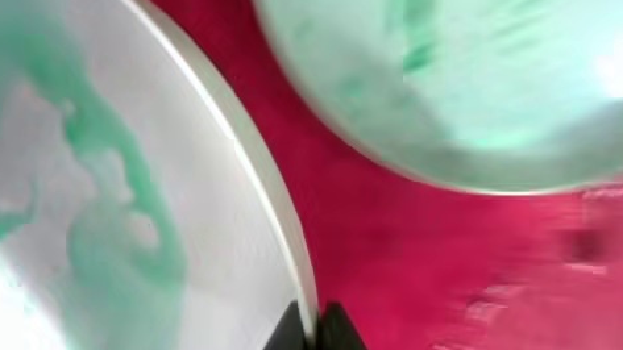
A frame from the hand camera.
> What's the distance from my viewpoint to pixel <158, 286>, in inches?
4.4
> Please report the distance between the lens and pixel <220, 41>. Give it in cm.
16.8
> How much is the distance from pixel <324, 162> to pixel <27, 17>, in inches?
4.2
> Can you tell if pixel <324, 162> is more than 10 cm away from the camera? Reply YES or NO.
YES
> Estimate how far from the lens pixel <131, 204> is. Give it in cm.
10.9
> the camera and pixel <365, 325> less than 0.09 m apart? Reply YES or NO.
NO
